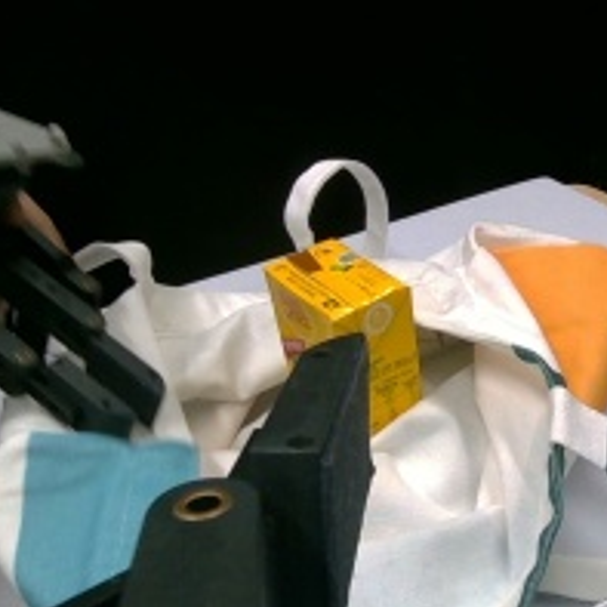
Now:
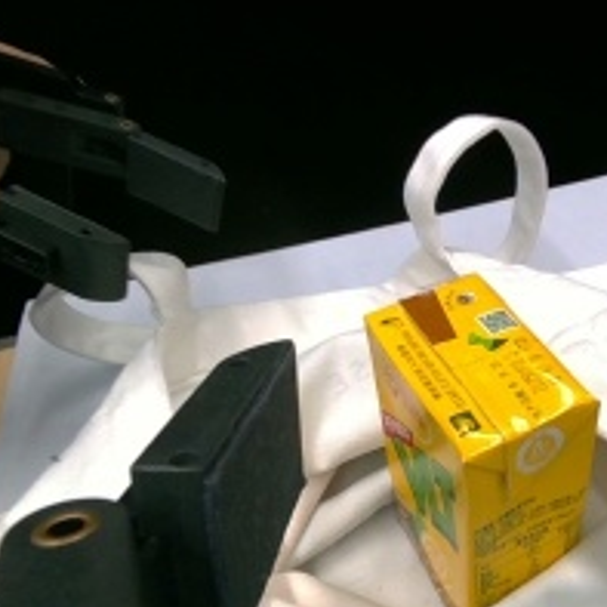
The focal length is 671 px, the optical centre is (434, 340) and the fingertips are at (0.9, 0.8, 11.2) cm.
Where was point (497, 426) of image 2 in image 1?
[351, 304]
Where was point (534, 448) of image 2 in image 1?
[375, 315]
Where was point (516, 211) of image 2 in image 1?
[368, 225]
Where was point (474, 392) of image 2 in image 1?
[335, 290]
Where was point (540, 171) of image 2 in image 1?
[381, 195]
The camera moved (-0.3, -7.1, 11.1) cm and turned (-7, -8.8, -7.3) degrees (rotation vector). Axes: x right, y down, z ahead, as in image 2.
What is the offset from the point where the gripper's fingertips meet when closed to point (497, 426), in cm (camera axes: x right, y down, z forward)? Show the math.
Same point in image 1: (351, 304)
Lens distortion: small
With the camera's turn undone = (351, 304) rotated by (7, 8.8, 7.3) degrees = (464, 218)
Disparity in y = 218 - 426 = -208 px
Pixels from centre = 218 - 340 = -122 px
Depth = (focal length * move down - pixels from centre * move ahead) / disparity = (671 * (-7.1) - (-122) * 11.1) / (-208) = (-4764.1 - (-1354.2)) / (-208) = -3409.9 / (-208) = 16.4 cm
Right of the camera = (x - centre x) * depth / focal length = (497 - 434) * 16.4 / 671 = 1.5 cm
Down from the camera = (y - centre y) * depth / focal length = (426 - 340) * 16.4 / 671 = 2.1 cm
From the fingertips = (right, down, depth) - fingertips = (1.5, 2.1, 16.4) - (0.9, 0.8, 11.2) = (0.6, 1.3, 5.2) cm
Between the fingers? no
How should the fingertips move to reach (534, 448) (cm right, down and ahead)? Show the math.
Same point in image 1: (375, 315)
Lens distortion: small
With the camera's turn undone = (375, 315) rotated by (7, 8.8, 7.3) degrees = (487, 231)
Disparity in y = 231 - 448 = -217 px
Pixels from centre = 231 - 340 = -109 px
Depth = (focal length * move down - pixels from centre * move ahead) / disparity = (671 * (-7.1) - (-109) * 11.1) / (-217) = (-4764.1 - (-1209.9)) / (-217) = -3554.2 / (-217) = 16.4 cm
Right of the camera = (x - centre x) * depth / focal length = (534 - 434) * 16.4 / 671 = 2.4 cm
Down from the camera = (y - centre y) * depth / focal length = (448 - 340) * 16.4 / 671 = 2.6 cm
From the fingertips = (right, down, depth) - fingertips = (2.4, 2.6, 16.4) - (0.9, 0.8, 11.2) = (1.5, 1.8, 5.2) cm
Between the fingers? no
